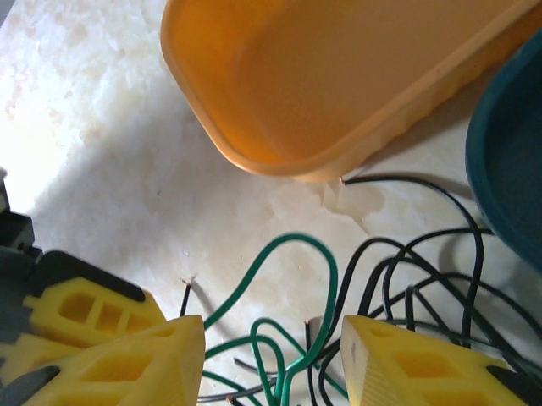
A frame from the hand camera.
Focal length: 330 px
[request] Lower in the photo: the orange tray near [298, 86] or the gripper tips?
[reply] The gripper tips.
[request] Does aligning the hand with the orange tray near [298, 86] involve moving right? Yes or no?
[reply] Yes.
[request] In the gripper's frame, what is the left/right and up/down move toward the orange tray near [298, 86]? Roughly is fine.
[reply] Right: 2 centimetres; up: 5 centimetres.
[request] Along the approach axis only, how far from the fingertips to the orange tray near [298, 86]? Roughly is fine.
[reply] 17 centimetres.
